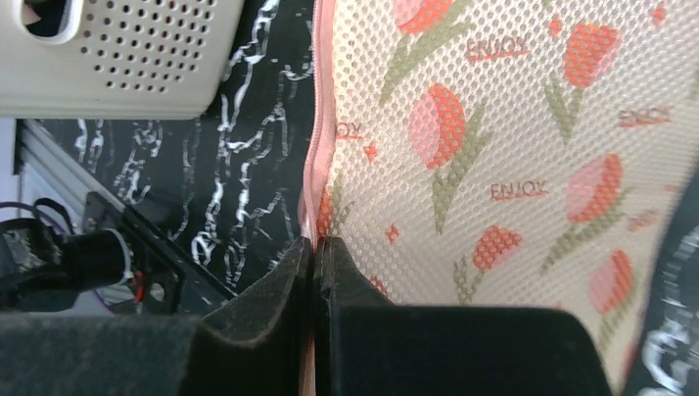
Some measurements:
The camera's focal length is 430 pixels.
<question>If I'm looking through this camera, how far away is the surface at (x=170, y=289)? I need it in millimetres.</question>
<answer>The camera is 433 mm from the surface at (x=170, y=289).</answer>
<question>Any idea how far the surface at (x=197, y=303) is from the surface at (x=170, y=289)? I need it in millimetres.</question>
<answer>About 36 mm apart.</answer>
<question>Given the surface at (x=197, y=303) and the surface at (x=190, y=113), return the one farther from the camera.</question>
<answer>The surface at (x=197, y=303) is deeper.</answer>
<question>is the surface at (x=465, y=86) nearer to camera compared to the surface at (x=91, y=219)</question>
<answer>yes</answer>
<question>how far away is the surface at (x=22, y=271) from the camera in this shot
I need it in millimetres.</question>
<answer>I'd say 358 mm.</answer>
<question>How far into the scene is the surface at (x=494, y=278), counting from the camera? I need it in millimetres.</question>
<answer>Roughly 176 mm from the viewpoint.</answer>
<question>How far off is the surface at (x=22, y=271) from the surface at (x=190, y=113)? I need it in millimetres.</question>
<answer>I'd say 201 mm.</answer>
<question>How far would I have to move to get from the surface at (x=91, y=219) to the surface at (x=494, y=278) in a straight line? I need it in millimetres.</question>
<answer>~507 mm</answer>
